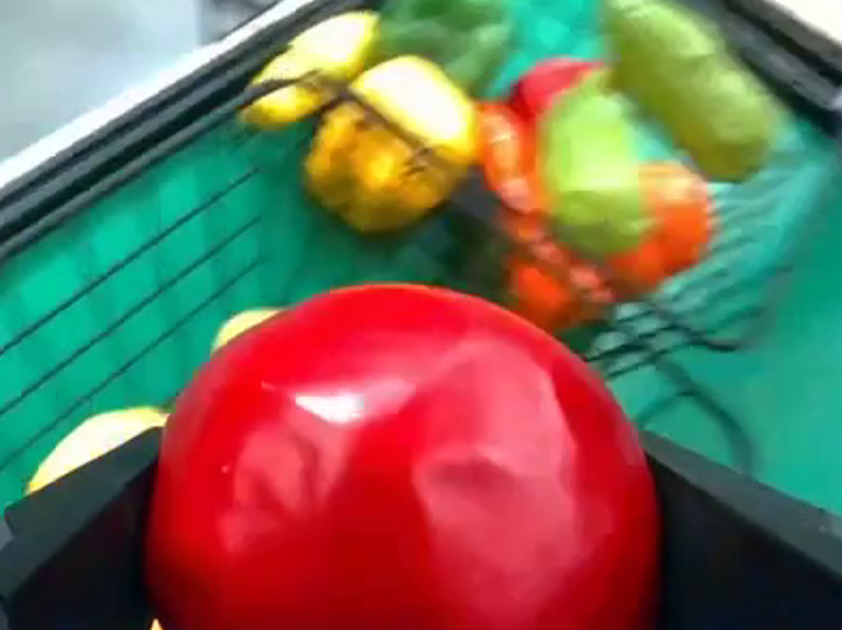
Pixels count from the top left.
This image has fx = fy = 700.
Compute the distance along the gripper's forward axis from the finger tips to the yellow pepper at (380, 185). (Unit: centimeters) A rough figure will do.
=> About 25 centimeters.
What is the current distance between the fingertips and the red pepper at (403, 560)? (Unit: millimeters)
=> About 37 millimeters.
